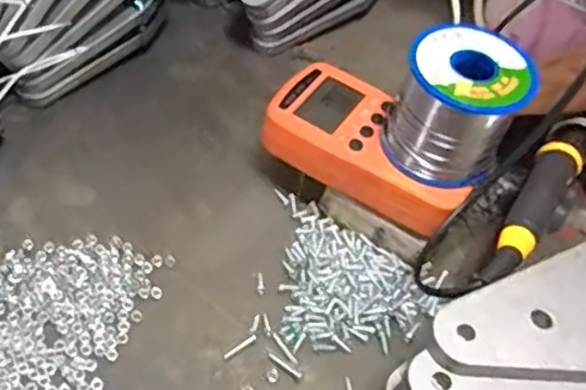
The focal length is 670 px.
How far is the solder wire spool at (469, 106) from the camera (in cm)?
38.0
